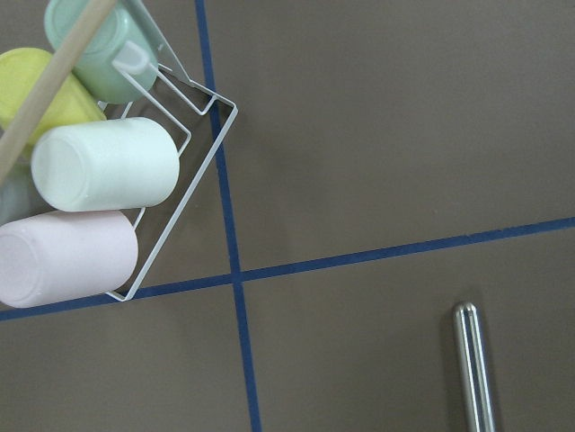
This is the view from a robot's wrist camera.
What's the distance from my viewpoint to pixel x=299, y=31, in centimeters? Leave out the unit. 44.6
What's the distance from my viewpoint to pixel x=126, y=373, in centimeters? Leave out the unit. 41.8
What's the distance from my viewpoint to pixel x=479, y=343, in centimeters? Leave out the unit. 39.7
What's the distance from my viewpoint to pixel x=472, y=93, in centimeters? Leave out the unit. 43.0
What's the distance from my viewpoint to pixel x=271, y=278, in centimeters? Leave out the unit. 42.1
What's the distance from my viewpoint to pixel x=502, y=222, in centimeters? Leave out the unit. 41.5
